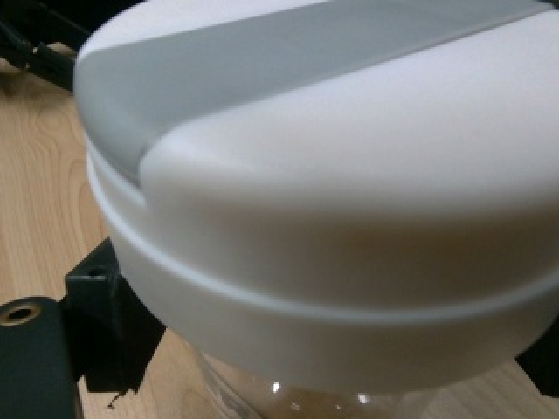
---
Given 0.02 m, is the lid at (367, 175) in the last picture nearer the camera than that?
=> Nope
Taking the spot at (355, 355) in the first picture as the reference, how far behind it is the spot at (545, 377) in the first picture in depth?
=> 0.021 m
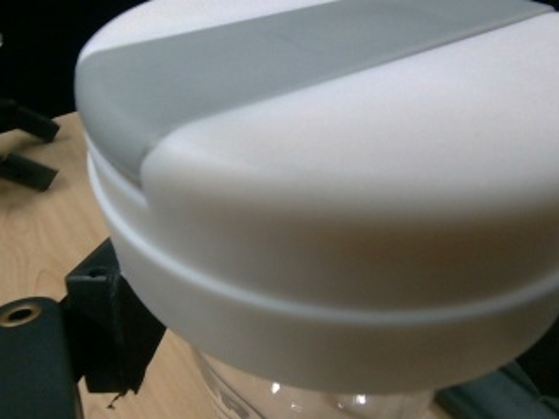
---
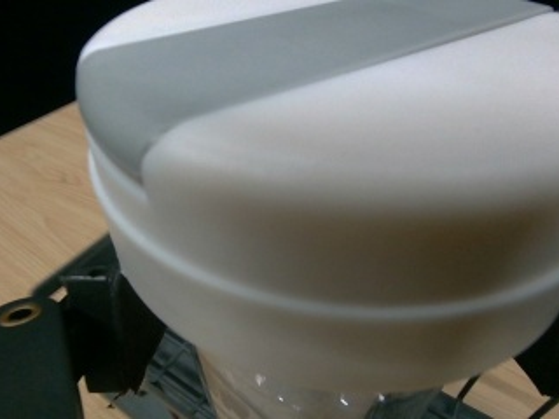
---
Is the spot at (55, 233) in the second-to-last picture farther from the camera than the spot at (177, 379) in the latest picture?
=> Yep
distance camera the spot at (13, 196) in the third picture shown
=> 0.375 m
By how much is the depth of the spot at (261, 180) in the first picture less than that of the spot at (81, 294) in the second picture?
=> 0.028 m
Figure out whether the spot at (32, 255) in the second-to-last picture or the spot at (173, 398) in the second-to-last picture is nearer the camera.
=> The spot at (173, 398) in the second-to-last picture
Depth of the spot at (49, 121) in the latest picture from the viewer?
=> 0.484 m
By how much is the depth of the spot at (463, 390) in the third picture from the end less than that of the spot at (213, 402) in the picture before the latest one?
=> 0.062 m
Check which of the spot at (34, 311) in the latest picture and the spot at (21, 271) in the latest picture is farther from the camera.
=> The spot at (21, 271) in the latest picture
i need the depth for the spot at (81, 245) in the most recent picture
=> 0.325 m
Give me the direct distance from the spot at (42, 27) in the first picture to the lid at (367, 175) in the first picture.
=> 0.426 m
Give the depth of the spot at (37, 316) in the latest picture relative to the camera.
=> 0.063 m
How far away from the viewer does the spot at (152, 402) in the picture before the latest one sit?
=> 0.196 m
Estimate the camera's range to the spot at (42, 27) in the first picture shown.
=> 0.356 m
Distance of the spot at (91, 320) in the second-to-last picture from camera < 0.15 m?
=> Yep
